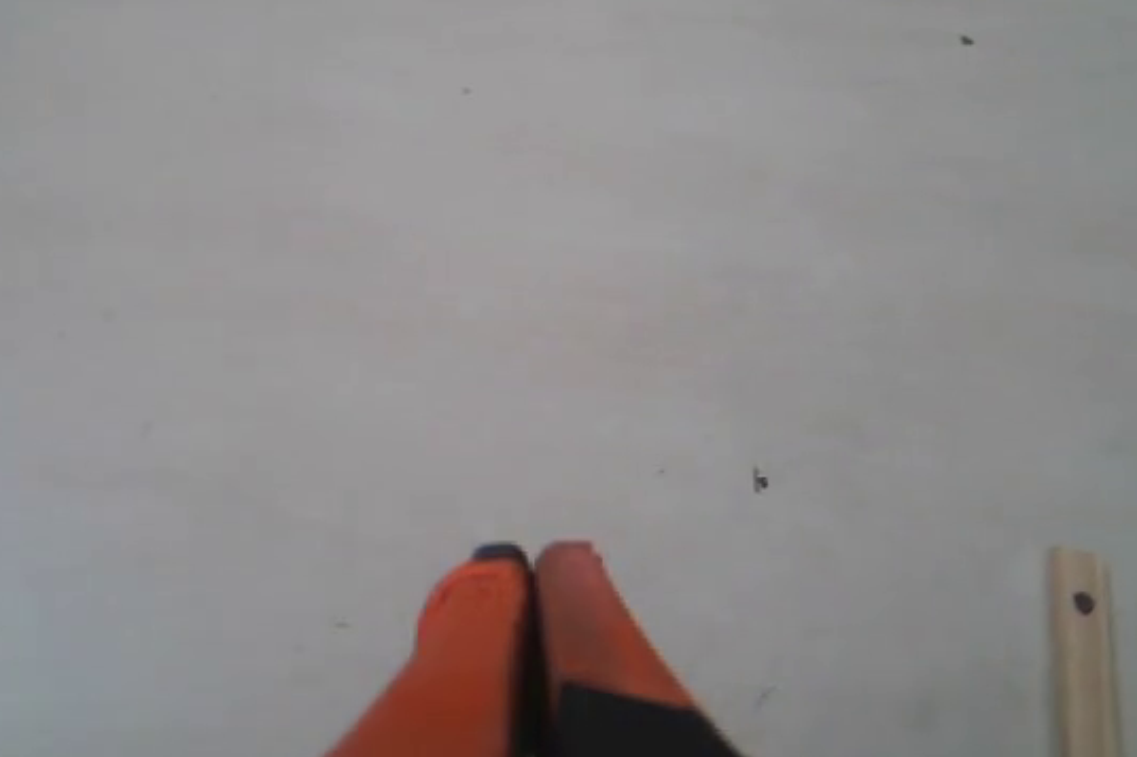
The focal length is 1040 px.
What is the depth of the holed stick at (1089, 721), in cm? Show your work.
Physical size ≈ 2.2 cm
Edge pixels: (1056, 723), (1120, 720)
Apparent size = sqrt((1120 - 1056)^2 + (723 - 720)^2) = 64 px
Depth = focal length * physical size / apparent size = 1040 * 2.2 / 64 = 35.8 cm
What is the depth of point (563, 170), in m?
0.392
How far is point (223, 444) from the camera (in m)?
0.324
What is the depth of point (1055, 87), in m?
0.460
